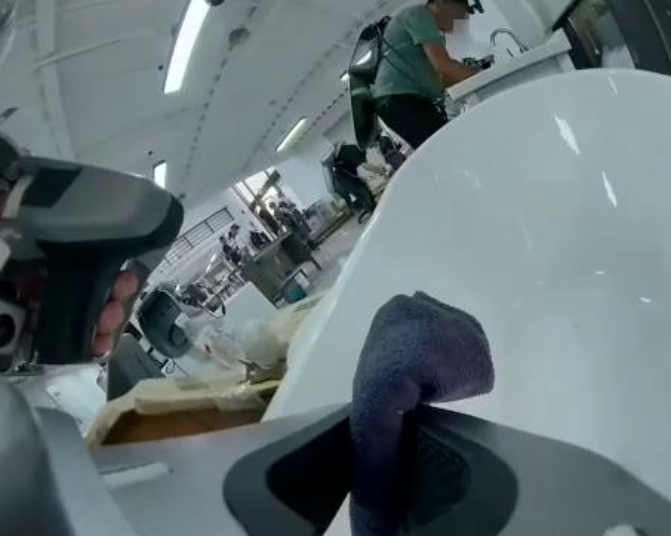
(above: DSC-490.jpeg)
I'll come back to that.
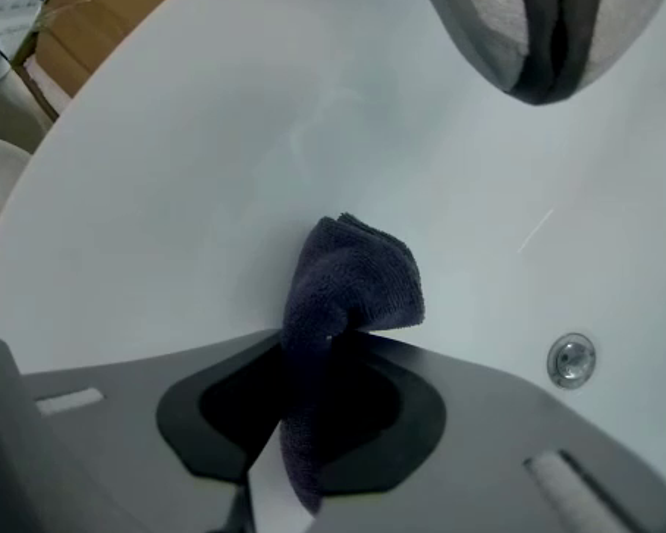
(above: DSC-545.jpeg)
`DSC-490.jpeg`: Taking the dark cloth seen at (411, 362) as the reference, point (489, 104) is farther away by 46.0 centimetres.
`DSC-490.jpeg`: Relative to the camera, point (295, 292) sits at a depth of 277.0 centimetres.
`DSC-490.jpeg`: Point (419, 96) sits 100.3 centimetres from the camera.
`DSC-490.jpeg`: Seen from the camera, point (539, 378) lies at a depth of 33.2 centimetres.
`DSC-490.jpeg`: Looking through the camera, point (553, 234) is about 44.7 centimetres away.
